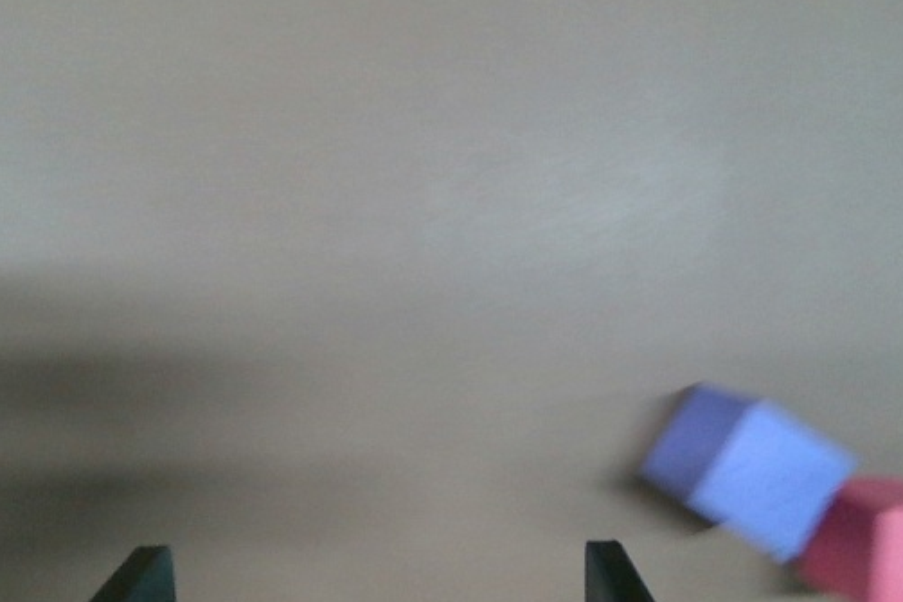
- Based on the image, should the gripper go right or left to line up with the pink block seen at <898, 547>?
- Right
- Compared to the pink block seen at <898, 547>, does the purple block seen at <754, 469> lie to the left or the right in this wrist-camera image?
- Left
